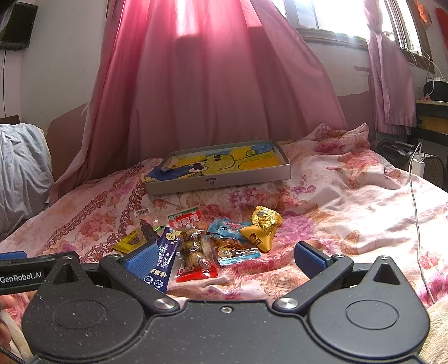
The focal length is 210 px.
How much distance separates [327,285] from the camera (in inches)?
2.56

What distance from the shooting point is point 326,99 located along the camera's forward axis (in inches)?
23.22

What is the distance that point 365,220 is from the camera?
33.3 centimetres

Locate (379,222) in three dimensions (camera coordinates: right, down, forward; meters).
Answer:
(0.281, 0.053, 0.306)

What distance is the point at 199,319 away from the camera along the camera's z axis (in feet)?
0.166

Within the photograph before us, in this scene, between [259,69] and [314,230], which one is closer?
[314,230]

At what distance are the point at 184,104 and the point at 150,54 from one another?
0.260 m

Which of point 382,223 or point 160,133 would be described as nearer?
point 382,223

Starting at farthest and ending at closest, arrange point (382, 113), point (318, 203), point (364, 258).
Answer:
point (382, 113)
point (318, 203)
point (364, 258)

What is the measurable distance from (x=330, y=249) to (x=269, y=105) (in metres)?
0.658

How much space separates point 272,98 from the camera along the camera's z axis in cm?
77.6

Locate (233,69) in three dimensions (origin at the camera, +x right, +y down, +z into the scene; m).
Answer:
(0.028, -0.483, 0.708)

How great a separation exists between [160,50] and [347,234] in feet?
2.830

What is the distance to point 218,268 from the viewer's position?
291 millimetres

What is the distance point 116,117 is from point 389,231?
93.6cm

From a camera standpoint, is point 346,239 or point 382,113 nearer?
point 346,239

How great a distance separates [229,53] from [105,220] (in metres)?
0.722

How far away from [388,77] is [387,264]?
1.001 m

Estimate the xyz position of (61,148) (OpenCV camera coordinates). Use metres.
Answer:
(-0.993, -0.270, 0.951)

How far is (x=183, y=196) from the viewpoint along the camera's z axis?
0.498 metres

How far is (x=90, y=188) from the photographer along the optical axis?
25.51 inches

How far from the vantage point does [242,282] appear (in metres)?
0.268

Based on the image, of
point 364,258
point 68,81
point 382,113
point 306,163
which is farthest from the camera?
point 68,81
